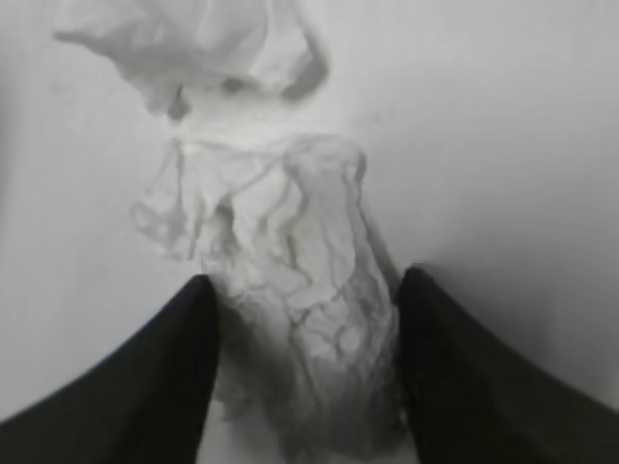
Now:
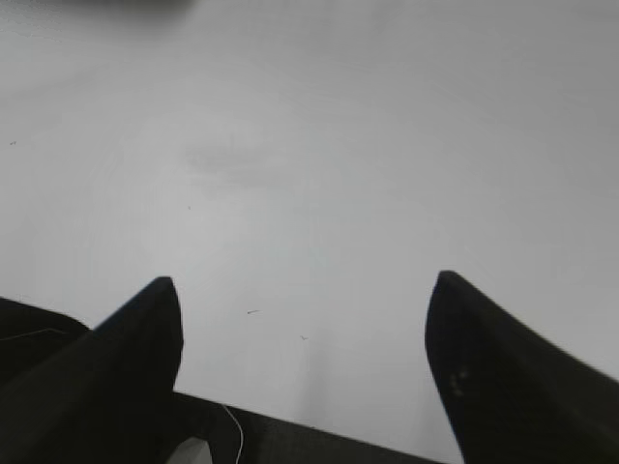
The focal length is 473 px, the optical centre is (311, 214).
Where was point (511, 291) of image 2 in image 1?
out of view
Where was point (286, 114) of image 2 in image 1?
out of view
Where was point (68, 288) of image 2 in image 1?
out of view
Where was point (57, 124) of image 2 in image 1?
out of view
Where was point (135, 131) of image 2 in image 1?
out of view
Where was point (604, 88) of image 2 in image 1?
out of view
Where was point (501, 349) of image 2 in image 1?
on the gripper
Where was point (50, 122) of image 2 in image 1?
out of view
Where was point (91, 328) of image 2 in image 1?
on the gripper
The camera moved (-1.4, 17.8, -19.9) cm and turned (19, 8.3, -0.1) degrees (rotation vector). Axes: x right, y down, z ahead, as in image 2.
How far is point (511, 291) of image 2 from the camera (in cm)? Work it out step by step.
Same point in image 1: out of view, so can't triangulate
Depth ≈ 27.7 cm
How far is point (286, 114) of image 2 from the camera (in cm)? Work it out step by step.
Same point in image 1: out of view, so can't triangulate
Depth ≈ 29.1 cm
